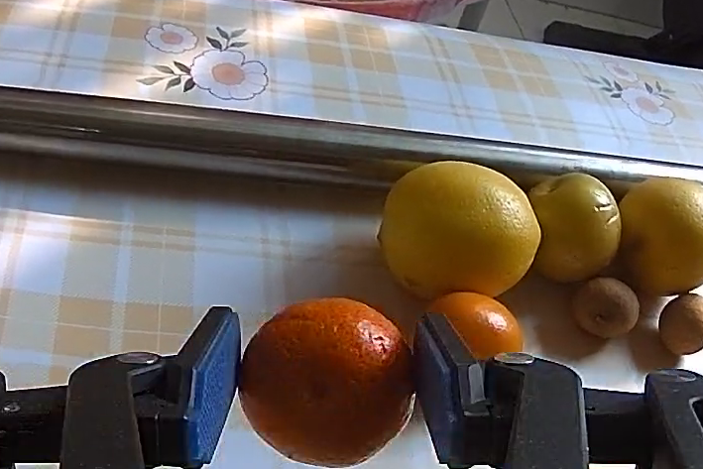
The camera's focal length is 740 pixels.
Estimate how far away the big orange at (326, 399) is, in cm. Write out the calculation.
Actual size ~ 3.3 cm
Endpoints: (326, 297), (326, 466)
Apparent size = 466 - 297 = 169 px
Depth = focal length * actual size / apparent size = 740 * 3.3 / 169 = 14.4 cm
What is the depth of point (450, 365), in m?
0.12
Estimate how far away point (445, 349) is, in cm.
12.1
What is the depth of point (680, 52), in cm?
131.9
